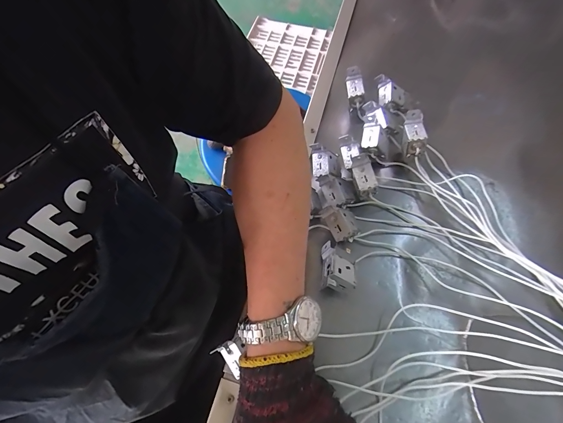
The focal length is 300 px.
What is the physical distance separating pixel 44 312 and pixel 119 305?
1.92 inches

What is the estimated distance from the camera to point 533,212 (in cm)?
40.1

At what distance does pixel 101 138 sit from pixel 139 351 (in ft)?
0.79

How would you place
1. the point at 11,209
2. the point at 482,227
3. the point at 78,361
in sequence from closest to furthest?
1. the point at 11,209
2. the point at 78,361
3. the point at 482,227

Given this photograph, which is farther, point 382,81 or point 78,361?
point 382,81

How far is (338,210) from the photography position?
0.34 metres

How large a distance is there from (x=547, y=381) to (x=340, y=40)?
56.8cm

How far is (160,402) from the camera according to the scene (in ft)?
1.22

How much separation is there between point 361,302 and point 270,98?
0.26m

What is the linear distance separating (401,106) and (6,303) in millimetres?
477

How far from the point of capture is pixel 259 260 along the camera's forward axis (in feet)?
0.86

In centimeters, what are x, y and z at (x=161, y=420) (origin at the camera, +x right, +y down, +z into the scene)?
(-15.0, 26.2, 37.4)

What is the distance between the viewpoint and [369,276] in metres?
0.36

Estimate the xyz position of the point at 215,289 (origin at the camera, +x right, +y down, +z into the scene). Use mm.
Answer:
(-86, 100, 386)

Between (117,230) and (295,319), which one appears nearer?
(117,230)

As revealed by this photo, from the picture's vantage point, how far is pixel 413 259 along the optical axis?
374mm

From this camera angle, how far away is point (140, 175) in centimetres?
22.8

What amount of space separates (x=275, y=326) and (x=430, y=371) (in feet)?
0.65

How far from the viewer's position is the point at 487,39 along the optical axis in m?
0.58

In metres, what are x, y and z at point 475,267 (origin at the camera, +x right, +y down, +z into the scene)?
(0.241, 0.070, 0.370)

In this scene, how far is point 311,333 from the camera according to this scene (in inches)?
10.19

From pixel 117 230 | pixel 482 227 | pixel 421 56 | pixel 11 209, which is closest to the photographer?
pixel 11 209

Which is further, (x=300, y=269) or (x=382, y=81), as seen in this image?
(x=382, y=81)
